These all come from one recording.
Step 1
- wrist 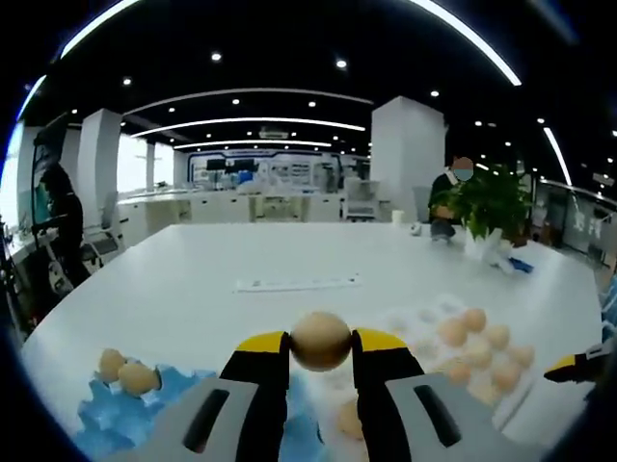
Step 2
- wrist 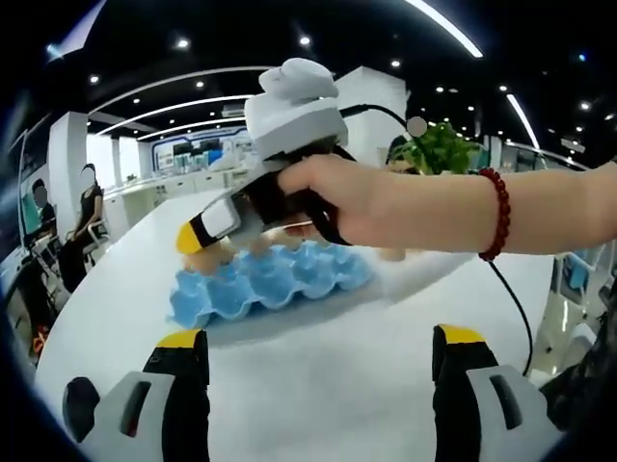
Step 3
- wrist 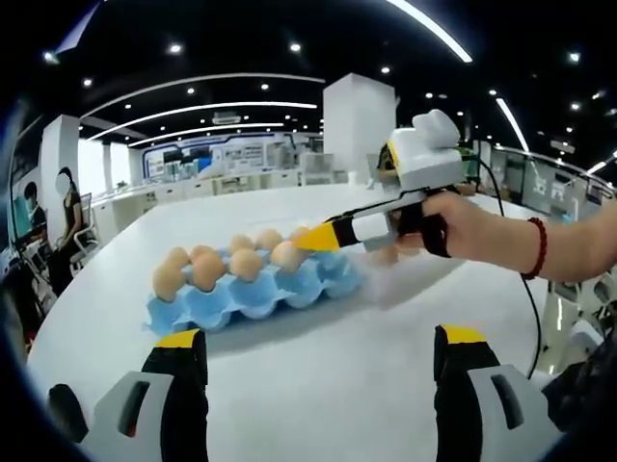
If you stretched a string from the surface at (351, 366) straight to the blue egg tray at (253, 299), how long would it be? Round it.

Approximately 0.1m

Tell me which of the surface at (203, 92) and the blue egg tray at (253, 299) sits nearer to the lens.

The blue egg tray at (253, 299)

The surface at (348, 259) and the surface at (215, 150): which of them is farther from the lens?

The surface at (215, 150)

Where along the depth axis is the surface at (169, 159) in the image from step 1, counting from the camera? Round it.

Approximately 4.9m

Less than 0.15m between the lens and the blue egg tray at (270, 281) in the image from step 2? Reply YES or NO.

NO

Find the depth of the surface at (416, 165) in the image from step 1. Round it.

Approximately 3.0m

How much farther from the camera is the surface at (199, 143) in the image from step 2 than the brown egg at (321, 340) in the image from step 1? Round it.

4.5m

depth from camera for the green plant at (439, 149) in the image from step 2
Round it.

Approximately 0.7m

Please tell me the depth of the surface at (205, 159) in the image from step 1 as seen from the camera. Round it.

Approximately 5.4m

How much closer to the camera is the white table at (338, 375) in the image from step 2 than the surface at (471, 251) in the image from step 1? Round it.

0.5m

